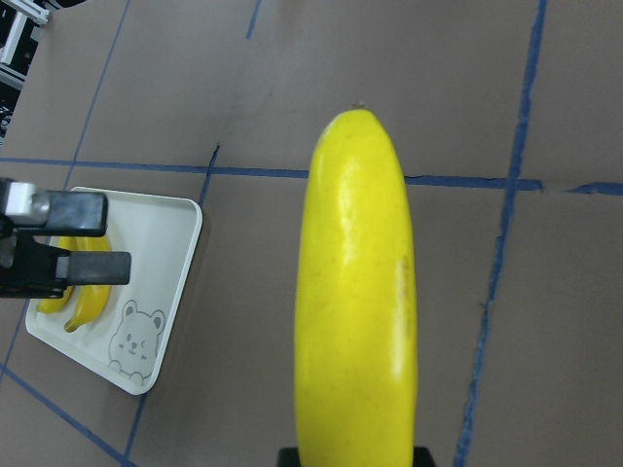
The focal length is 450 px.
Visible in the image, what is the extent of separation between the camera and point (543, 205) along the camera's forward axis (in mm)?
375

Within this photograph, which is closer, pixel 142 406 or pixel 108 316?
pixel 142 406

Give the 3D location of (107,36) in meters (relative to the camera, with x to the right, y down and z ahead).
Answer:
(-0.428, -0.408, 0.937)

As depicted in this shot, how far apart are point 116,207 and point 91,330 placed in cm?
19.8

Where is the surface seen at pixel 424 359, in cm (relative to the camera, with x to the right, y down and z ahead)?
(9.9, 11.2, 39.6)

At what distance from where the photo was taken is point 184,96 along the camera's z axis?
0.717 meters

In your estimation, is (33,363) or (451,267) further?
(33,363)

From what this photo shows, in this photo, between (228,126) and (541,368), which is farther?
(228,126)

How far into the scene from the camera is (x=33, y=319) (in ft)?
2.590

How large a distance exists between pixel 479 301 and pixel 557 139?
15.3cm

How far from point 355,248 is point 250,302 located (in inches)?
16.41

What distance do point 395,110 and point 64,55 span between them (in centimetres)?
91.2

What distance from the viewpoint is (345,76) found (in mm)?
538

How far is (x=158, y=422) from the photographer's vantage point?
1.839 ft

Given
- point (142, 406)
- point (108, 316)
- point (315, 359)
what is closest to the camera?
point (315, 359)

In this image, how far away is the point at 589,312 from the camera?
338mm

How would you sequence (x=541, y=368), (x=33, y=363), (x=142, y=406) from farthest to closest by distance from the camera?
(x=33, y=363) > (x=142, y=406) > (x=541, y=368)

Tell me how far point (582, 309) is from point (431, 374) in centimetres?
13.0

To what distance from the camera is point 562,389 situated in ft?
1.097

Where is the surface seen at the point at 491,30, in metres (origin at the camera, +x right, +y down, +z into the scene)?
(0.176, -0.199, 0.445)

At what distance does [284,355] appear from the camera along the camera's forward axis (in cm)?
48.2

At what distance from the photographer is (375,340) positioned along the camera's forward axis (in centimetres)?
12.1

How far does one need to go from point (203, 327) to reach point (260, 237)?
133mm
